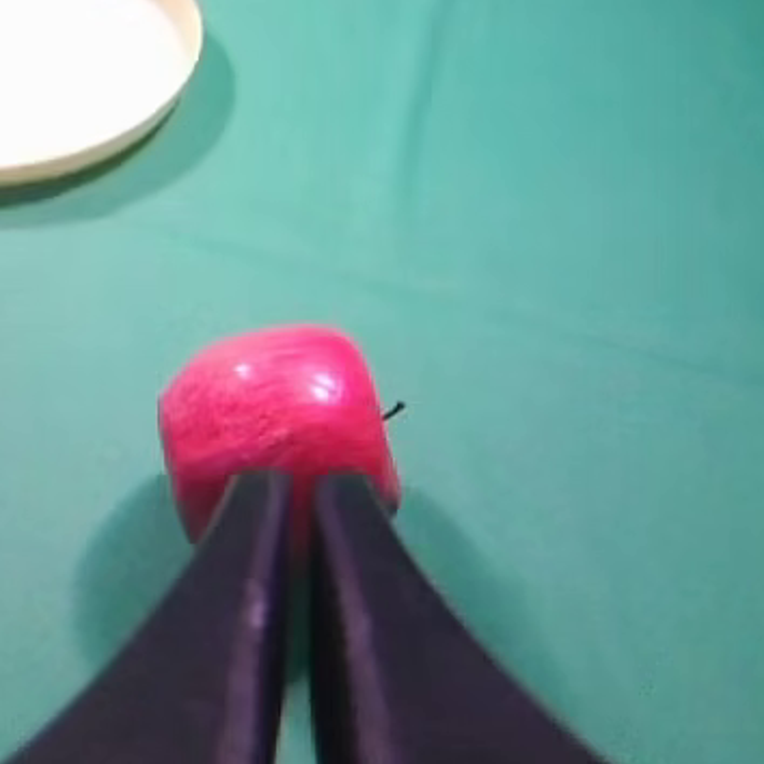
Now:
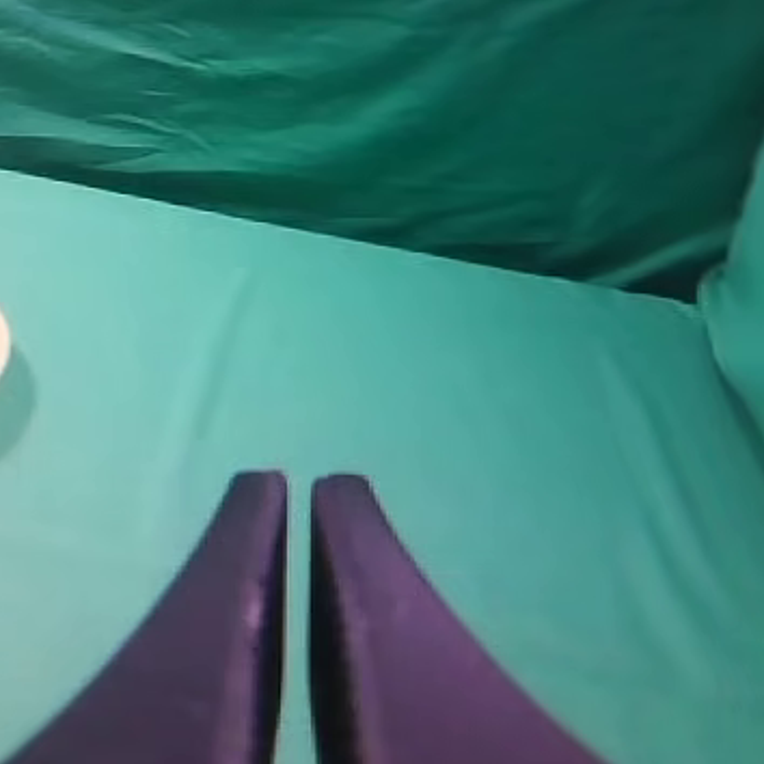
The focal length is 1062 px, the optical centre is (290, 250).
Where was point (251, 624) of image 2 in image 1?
on the gripper
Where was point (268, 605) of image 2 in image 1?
on the gripper
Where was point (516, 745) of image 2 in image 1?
on the gripper
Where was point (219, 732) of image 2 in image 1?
on the gripper
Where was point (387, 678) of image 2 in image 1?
on the gripper
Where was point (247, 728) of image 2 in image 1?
on the gripper
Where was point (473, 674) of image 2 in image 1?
on the gripper
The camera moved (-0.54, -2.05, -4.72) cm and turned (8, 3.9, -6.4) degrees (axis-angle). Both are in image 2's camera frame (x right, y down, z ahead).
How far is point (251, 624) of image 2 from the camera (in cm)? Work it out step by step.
In image 1: it moves with the camera, so can't triangulate
Depth: about 8.5 cm
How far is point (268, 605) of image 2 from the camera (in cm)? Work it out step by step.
In image 1: it moves with the camera, so can't triangulate
Depth: about 9.0 cm
